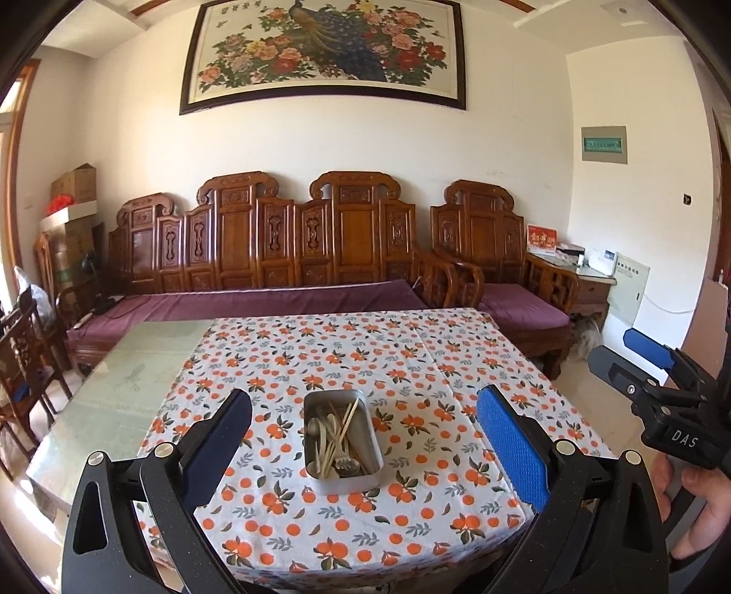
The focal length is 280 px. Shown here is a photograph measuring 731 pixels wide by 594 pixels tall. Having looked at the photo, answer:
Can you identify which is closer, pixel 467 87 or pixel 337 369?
pixel 337 369

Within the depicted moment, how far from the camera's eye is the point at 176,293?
144.0 centimetres

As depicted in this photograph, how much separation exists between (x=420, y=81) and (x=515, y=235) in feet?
3.930

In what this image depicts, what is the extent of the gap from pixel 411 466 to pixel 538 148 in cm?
217.2

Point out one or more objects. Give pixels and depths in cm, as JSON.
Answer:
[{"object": "table", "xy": [411, 361], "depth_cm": 73.8}, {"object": "rectangular metal tin", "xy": [343, 441], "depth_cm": 48.3}, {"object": "carved wooden sofa", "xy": [293, 256], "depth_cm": 153.8}]

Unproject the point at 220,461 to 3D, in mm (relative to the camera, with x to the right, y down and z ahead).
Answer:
(-52, 54, 81)

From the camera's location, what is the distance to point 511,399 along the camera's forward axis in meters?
0.590

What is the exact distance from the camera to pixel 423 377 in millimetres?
677

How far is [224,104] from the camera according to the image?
119.2cm

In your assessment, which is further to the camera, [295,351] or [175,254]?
[175,254]

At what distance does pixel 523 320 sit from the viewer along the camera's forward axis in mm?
1183

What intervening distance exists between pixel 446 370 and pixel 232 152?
5.315 feet

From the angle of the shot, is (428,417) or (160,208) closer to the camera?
(428,417)

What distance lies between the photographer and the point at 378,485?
0.403 meters

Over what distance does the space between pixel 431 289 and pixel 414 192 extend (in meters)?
0.668

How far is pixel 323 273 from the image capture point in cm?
158.2

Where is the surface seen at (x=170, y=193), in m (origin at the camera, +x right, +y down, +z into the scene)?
(-1.250, -0.753, 1.367)

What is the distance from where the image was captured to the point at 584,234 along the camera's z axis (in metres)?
1.627
